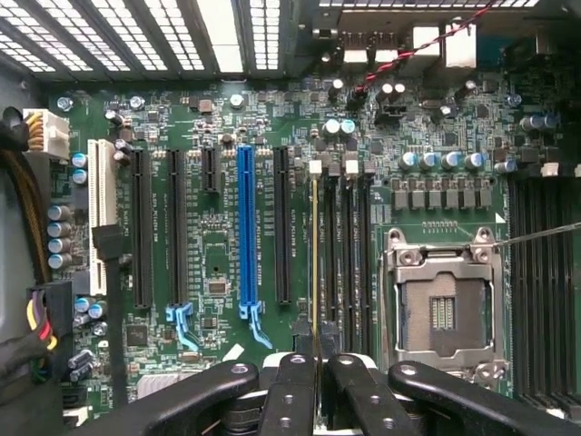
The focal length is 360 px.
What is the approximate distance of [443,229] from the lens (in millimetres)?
216

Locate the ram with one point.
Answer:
(316, 262)

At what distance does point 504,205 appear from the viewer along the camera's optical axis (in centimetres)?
21.9

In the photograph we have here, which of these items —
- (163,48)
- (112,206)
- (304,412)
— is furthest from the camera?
(112,206)

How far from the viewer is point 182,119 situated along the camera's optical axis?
211mm

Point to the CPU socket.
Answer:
(442, 304)

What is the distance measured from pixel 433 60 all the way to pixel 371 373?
0.171 m

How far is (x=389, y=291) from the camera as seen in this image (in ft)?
0.699

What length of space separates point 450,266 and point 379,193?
0.196 feet

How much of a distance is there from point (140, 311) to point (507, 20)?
0.262 meters

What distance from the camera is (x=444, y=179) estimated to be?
0.709 feet

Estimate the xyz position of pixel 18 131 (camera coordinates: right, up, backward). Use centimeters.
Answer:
(-12.2, 4.1, -15.9)

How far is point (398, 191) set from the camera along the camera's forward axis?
8.27 inches

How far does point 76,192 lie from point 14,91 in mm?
61

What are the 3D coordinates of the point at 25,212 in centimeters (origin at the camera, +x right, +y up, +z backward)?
(-14.3, 0.6, -19.1)

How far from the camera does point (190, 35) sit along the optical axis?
0.164m

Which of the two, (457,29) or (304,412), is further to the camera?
(457,29)

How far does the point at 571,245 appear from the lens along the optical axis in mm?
218
